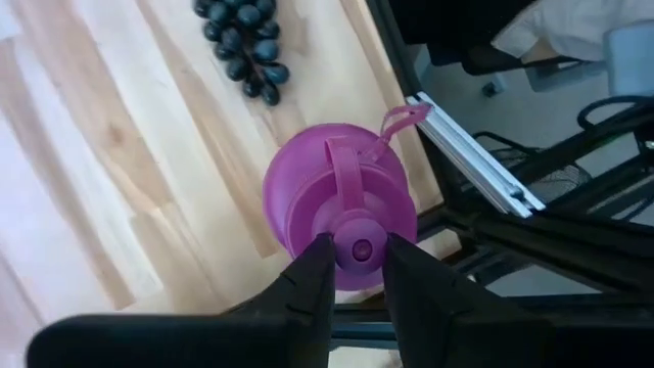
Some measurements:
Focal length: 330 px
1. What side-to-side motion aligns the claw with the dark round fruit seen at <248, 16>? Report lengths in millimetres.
72 millimetres to the left
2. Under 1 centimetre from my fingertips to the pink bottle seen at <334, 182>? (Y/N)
N
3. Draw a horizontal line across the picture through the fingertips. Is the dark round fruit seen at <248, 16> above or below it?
above
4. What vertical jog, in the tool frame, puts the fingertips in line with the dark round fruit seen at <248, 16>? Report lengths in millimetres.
92 millimetres up
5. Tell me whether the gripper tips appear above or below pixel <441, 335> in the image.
above
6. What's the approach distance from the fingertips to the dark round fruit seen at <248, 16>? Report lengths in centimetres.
18.2 centimetres
